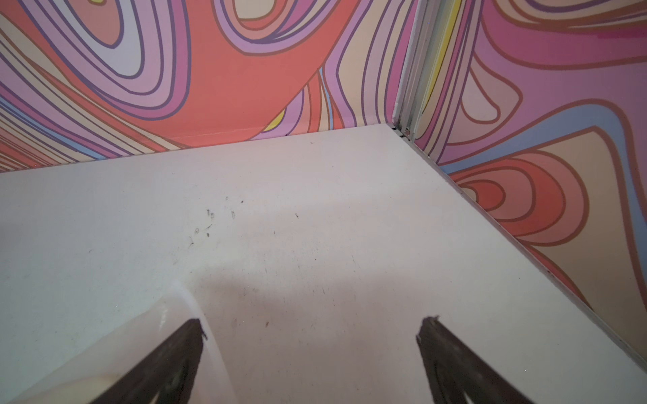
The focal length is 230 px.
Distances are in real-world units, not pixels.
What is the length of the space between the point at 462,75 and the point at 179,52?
412 millimetres

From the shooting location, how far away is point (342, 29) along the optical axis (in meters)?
0.353

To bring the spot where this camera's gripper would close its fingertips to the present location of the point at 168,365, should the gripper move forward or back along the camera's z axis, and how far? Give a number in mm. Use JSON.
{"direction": "back", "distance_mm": 21}

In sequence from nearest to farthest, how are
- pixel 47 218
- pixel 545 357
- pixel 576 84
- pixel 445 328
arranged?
1. pixel 445 328
2. pixel 545 357
3. pixel 576 84
4. pixel 47 218

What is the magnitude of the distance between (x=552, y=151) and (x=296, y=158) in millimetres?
297

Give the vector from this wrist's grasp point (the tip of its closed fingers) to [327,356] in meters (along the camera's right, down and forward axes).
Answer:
(0.013, 0.054, 0.068)

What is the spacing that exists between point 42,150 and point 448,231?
59.9 cm

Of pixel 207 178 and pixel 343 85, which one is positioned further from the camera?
pixel 343 85

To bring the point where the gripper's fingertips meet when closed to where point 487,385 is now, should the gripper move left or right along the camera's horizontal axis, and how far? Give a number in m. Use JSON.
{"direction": "right", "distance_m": 0.048}

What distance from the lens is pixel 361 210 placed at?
0.872ft

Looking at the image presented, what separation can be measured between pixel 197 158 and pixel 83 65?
0.610ft

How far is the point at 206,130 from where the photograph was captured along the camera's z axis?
40.1 centimetres

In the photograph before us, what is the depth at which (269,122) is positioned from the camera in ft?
1.362

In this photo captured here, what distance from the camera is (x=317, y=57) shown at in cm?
36.9

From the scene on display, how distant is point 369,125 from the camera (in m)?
0.417

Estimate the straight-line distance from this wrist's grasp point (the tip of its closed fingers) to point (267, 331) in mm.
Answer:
97

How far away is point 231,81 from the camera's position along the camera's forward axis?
0.364 m

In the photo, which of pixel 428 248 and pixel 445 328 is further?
pixel 428 248

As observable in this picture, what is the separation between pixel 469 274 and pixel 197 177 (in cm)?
33.5

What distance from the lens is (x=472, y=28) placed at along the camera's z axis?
30.3cm

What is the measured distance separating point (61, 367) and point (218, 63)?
362 mm

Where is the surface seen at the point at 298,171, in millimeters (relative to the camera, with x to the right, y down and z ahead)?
(-18, -39, 323)

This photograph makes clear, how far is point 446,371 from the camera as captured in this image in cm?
7.7

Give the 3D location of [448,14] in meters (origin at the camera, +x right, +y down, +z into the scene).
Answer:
(0.204, -0.260, 0.336)

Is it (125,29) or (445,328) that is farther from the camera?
(125,29)

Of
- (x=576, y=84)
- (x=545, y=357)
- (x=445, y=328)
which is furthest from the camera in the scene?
(x=576, y=84)

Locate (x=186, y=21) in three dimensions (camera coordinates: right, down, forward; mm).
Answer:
(-170, -231, 311)
